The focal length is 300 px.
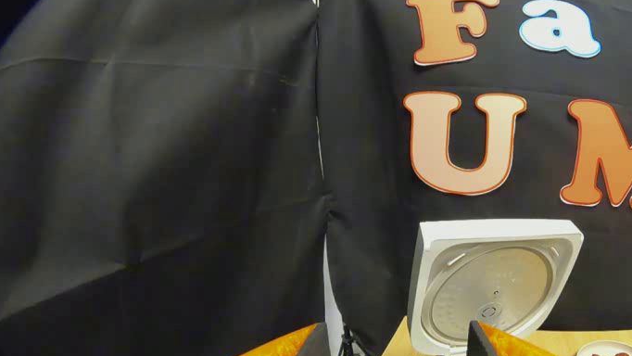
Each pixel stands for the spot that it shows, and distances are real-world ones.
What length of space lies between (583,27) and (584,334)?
3.179 ft

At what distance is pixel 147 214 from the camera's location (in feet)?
1.703

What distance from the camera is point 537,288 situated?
29.1 cm

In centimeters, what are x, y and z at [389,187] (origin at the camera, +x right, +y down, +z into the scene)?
(22.4, 3.3, 88.3)

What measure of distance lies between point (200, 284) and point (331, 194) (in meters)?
0.516

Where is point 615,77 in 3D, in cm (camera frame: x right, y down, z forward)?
(72.0, -34.1, 42.0)

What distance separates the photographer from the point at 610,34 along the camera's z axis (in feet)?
1.332

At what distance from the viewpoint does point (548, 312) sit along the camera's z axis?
295 millimetres

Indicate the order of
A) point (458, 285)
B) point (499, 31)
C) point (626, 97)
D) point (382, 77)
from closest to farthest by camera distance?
point (458, 285) < point (626, 97) < point (499, 31) < point (382, 77)

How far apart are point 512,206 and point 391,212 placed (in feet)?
1.230

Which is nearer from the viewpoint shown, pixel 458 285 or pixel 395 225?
pixel 458 285

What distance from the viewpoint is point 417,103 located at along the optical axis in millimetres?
770

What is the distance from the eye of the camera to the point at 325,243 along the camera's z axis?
967 mm

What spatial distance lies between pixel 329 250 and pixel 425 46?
0.788 m

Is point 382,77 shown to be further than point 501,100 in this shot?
Yes

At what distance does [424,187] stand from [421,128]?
191 mm

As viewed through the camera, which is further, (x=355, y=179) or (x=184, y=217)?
(x=355, y=179)

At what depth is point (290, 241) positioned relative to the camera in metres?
0.837

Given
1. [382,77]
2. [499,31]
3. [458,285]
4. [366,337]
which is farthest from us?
[366,337]

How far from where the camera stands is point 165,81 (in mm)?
541

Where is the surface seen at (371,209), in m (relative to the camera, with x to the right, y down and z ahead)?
(0.171, 0.113, 0.909)

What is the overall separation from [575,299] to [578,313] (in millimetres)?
60

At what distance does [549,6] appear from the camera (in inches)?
19.84
